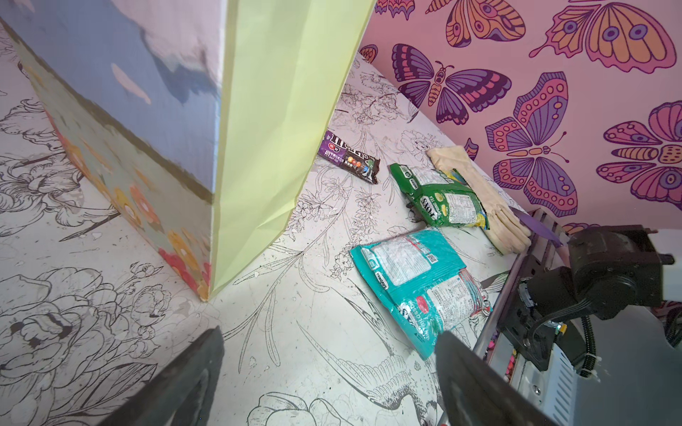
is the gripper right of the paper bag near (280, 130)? yes
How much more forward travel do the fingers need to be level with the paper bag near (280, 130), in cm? 7.2 centimetres
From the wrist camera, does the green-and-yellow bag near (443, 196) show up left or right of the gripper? right
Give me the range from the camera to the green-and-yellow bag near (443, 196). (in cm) 39.1 centimetres
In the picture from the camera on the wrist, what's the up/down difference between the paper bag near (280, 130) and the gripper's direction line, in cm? up by 6.5 centimetres
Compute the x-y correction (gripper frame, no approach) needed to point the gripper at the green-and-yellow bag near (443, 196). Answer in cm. right by 18.6 centimetres, down by 7.1 centimetres
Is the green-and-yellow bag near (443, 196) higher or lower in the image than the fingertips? higher
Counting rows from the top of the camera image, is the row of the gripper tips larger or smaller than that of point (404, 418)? smaller
